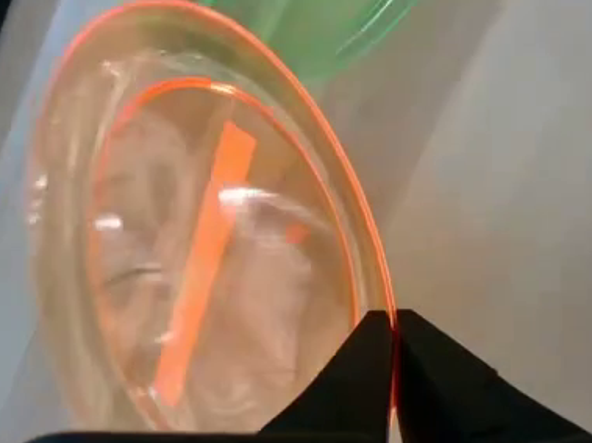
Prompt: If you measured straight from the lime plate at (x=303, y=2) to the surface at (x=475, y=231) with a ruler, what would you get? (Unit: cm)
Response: 11.9 centimeters

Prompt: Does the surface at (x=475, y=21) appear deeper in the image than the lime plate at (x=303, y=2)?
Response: No

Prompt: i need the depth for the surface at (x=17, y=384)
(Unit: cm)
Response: 28.4 centimeters

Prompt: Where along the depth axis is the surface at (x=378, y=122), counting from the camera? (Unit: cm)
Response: 20.0 centimeters

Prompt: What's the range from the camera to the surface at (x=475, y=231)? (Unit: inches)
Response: 7.3 inches

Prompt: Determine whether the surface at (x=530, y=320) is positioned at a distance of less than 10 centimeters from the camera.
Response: No

